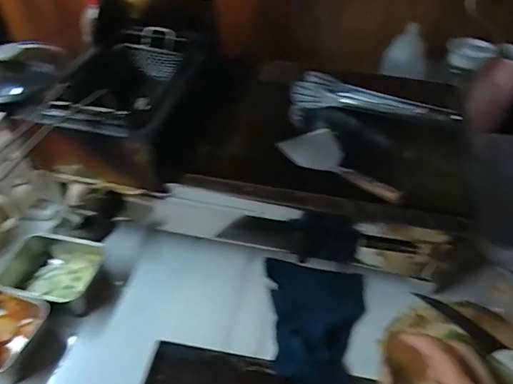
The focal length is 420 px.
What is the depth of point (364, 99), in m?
0.692
